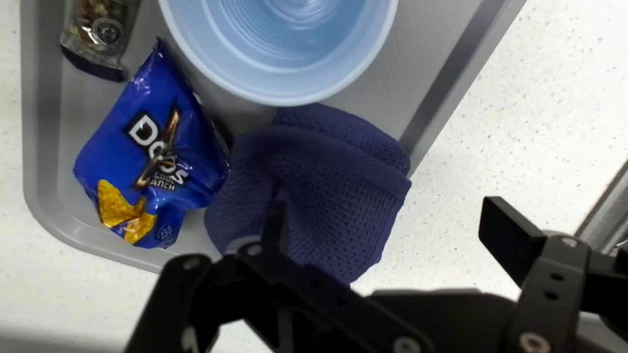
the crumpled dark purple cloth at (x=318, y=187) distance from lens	23.5 centimeters
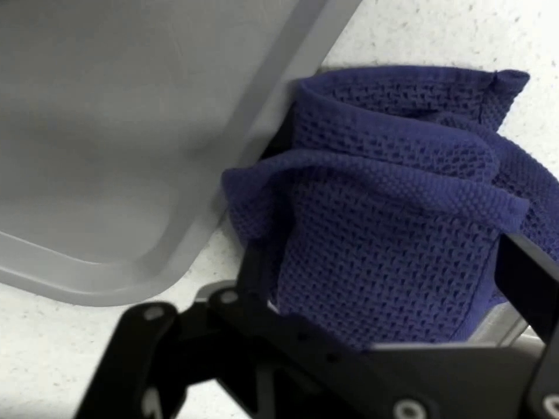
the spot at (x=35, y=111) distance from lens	20.5 centimeters
